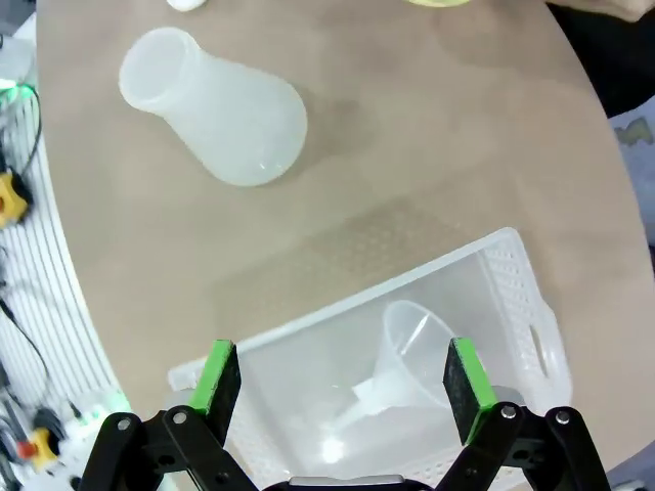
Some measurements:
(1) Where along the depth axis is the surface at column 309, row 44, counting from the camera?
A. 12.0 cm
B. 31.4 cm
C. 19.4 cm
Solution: B
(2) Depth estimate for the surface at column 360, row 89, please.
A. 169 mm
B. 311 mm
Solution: B
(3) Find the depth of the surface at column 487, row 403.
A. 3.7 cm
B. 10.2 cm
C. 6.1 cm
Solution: B
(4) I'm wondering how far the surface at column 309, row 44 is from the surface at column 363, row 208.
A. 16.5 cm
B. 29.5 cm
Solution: A
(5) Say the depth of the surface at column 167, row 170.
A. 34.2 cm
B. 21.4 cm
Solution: A
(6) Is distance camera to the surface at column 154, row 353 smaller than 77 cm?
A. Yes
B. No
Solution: A
